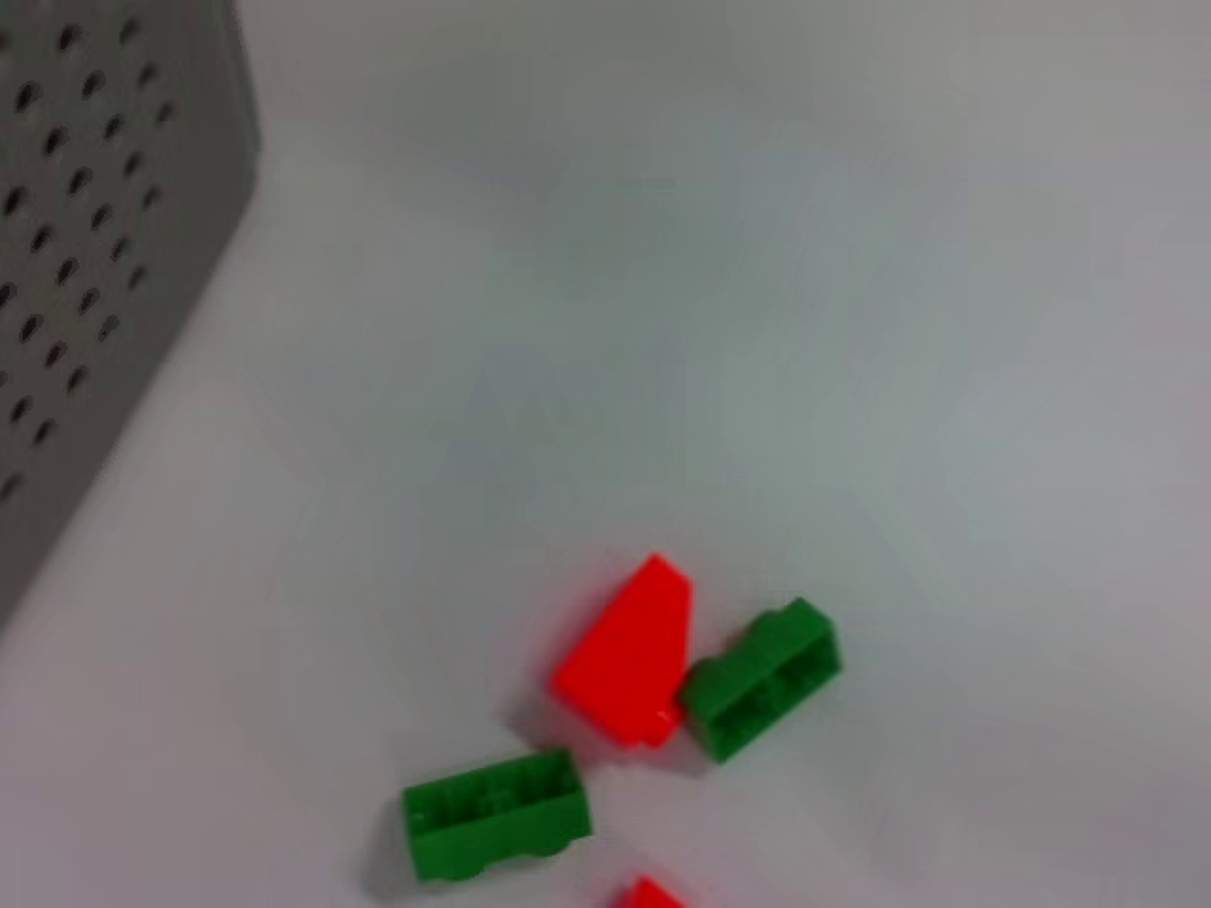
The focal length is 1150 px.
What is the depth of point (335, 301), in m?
0.238
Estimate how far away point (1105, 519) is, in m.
0.241
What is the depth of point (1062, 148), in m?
0.266
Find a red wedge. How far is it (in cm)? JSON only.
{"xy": [629, 653], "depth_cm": 20.9}
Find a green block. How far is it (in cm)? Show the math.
Pixel: (761, 678)
Opposite edges: (691, 727), (829, 621)
Size in pixels = √((829 − 691)² + (727 − 621)²) = 174 px
Real size ≈ 3.2 cm
Depth = focal length × real size / size in pixels = 1150 × 3.2 / 174 = 21.1 cm
